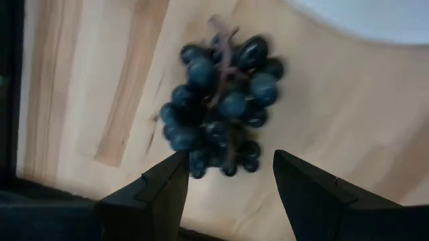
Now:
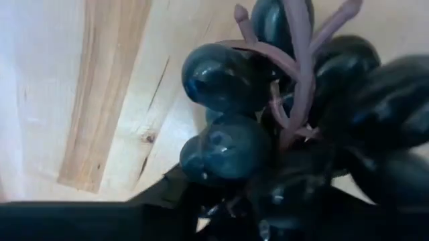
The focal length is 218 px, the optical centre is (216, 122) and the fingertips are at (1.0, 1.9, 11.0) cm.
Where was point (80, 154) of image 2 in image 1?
[112, 134]
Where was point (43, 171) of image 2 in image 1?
[87, 149]
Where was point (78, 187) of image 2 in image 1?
[106, 161]
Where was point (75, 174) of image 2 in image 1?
[107, 150]
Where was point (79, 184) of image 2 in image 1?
[108, 159]
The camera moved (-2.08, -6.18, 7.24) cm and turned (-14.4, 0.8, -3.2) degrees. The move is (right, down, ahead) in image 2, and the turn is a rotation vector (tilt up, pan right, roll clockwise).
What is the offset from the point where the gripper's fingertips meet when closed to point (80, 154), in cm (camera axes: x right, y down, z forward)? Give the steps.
Match in image 1: (112, 134)
Lens distortion: small
Corrected for the turn = (112, 134) rotated by (14.4, -0.8, 3.2) degrees = (107, 72)
Shift in y = 72 - 154 = -82 px
Pixels from centre = 72 - 122 = -50 px
Depth = (focal length * move down - pixels from centre * move ahead) / shift = (218 * (-6.18) - (-50) * 7.24) / (-82) = (-1347.24 - (-362)) / (-82) = -985.24 / (-82) = 12.0 cm
Right of the camera = (x - centre x) * depth / focal length = (80 - 216) * 12.0 / 218 = -7.5 cm
Down from the camera = (y - centre y) * depth / focal length = (154 - 122) * 12.0 / 218 = 1.8 cm
From the fingertips = (right, down, depth) - fingertips = (-7.5, 1.8, 12.0) - (1.0, 1.9, 11.0) = (-8.5, -0.1, 1.0) cm
Would the fingertips close on that exact spot? no
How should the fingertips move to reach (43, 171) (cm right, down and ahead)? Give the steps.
Match in image 1: (87, 149)
Lens distortion: small
Corrected for the turn = (87, 149) rotated by (14.4, -0.8, 3.2) degrees = (82, 86)
Shift in y = 86 - 171 = -85 px
Pixels from centre = 86 - 122 = -36 px
Depth = (focal length * move down - pixels from centre * move ahead) / shift = (218 * (-6.18) - (-36) * 7.24) / (-85) = (-1347.24 - (-260.64)) / (-85) = -1086.6 / (-85) = 12.8 cm
Right of the camera = (x - centre x) * depth / focal length = (43 - 216) * 12.8 / 218 = -10.2 cm
Down from the camera = (y - centre y) * depth / focal length = (171 - 122) * 12.8 / 218 = 2.9 cm
From the fingertips = (right, down, depth) - fingertips = (-10.2, 2.9, 12.8) - (1.0, 1.9, 11.0) = (-11.2, 1.0, 1.8) cm
Would the fingertips close on that exact spot? no
